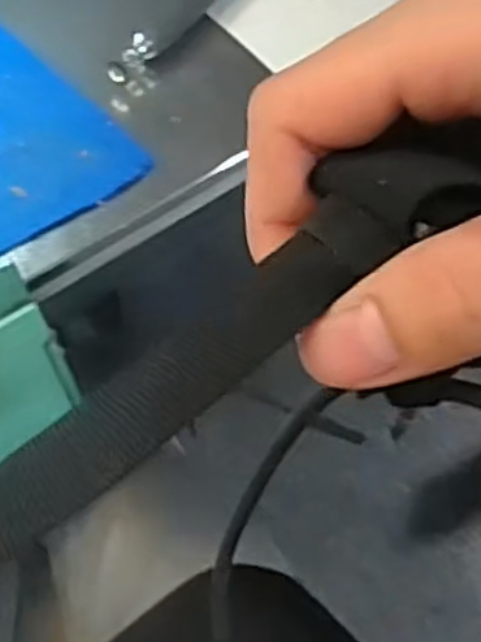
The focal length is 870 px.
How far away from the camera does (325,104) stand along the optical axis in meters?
0.17

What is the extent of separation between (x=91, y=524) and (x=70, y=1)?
36.6 cm

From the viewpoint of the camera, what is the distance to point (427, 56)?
0.16 m

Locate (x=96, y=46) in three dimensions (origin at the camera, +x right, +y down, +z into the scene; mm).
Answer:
(-84, -160, 489)

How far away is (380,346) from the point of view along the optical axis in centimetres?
16.2

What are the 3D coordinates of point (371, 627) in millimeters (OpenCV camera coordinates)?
(156, 365, 1169)

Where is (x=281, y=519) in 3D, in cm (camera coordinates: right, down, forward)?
(4.9, 24.6, 118.4)

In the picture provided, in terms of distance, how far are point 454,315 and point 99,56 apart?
384 mm

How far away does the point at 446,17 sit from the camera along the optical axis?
0.15 metres

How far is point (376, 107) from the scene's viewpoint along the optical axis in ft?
0.54

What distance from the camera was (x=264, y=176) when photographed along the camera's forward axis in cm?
17.9

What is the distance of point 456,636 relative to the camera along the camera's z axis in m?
1.19

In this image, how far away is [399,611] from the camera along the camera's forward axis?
118.5 centimetres

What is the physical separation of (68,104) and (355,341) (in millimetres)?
353

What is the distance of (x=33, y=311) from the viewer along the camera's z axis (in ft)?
1.17
